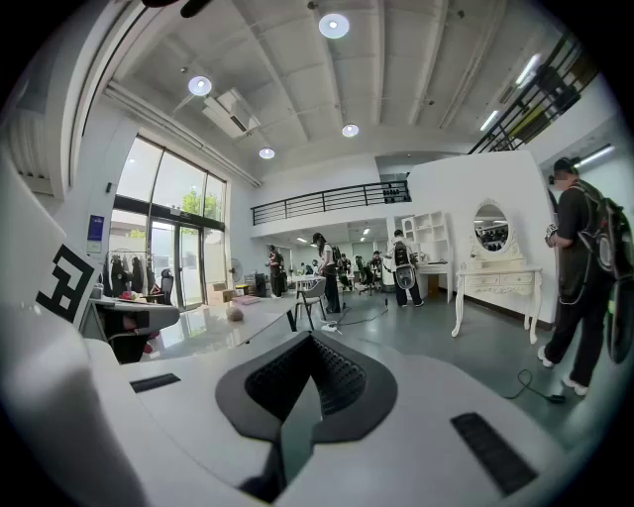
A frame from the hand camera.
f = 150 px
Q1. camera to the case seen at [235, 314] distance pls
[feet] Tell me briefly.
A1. It's about 2.5 ft away.

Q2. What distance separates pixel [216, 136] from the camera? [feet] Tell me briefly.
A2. It's about 11.7 ft away.

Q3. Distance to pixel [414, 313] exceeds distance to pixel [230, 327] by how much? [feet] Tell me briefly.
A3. Depth difference is 5.0 ft.

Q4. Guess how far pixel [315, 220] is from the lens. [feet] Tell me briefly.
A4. About 16.3 ft from the camera.

